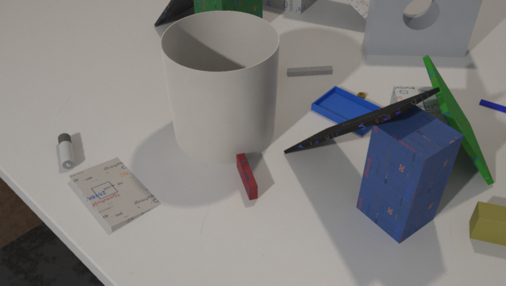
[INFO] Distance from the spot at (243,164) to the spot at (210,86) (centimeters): 10 cm
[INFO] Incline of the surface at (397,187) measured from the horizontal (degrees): 90 degrees
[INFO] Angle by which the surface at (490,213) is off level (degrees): 0 degrees
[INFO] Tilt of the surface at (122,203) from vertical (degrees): 82 degrees
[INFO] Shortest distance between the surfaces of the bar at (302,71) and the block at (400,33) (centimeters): 7 cm
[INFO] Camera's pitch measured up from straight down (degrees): 48 degrees
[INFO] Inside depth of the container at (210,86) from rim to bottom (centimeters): 13 cm
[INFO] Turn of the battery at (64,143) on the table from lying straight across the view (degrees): 69 degrees
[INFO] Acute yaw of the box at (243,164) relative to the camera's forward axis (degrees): 16 degrees
